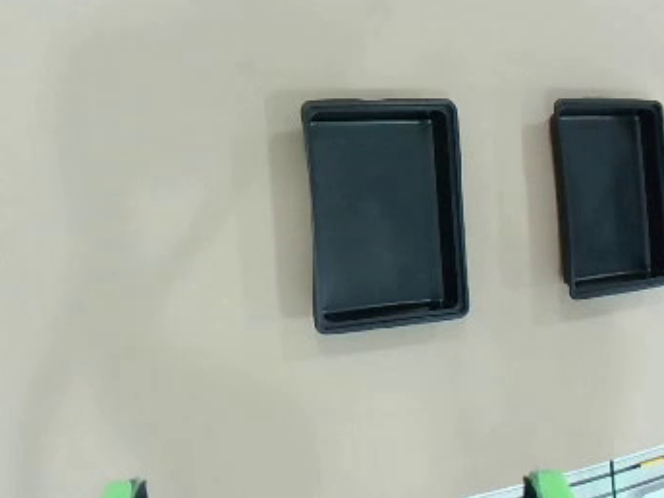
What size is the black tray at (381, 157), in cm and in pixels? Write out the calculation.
Real size ≈ 18.8 cm
Opposite edges: (378, 101), (392, 324)
Size in pixels = √((392 - 378)² + (324 - 101)²) = 223 px
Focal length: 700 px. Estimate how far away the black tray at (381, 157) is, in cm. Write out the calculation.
Distance from the camera = focal length · real size / size in pixels = 700 · 18.8 / 223 = 59.0 cm
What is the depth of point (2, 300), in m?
0.519
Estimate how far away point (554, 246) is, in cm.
65.5
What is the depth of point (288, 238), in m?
0.581
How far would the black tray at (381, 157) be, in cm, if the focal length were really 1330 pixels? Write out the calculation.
Distance from the camera = focal length · real size / size in pixels = 1330 · 18.8 / 223 = 112.1 cm
